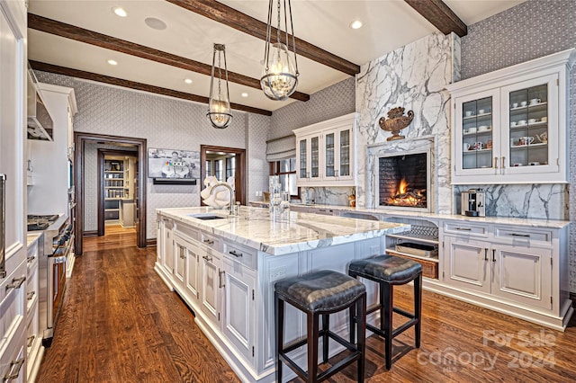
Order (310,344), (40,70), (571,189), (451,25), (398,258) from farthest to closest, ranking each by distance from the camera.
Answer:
(40,70), (451,25), (571,189), (398,258), (310,344)

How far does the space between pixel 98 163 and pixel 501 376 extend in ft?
27.8

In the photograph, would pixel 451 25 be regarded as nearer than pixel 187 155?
Yes

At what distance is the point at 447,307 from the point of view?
2863 mm

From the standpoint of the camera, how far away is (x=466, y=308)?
2822mm

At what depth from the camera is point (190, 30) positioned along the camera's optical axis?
11.5 feet

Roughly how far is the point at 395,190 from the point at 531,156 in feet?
5.46

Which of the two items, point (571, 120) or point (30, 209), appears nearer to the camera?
point (571, 120)

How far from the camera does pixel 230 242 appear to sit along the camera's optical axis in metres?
1.91

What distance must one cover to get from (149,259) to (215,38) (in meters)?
3.59

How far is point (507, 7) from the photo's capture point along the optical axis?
3.12 meters

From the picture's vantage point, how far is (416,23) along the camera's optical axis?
3439 millimetres

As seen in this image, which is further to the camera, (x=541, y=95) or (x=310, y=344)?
(x=541, y=95)

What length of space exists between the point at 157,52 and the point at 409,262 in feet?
13.8

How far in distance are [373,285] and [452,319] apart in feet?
3.11

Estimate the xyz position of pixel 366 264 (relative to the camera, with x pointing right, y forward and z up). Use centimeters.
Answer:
(56, 200, -52)

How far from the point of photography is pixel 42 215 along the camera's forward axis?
3303 mm

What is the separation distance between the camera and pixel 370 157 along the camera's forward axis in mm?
4457

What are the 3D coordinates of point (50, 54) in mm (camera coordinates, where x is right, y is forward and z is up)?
(-3498, 4129, 2025)

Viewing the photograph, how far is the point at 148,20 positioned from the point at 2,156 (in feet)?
9.83

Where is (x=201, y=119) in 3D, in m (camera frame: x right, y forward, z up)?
(-1.97, 6.35, 1.64)

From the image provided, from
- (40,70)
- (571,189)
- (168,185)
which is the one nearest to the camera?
(571,189)

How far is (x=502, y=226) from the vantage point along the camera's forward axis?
107 inches
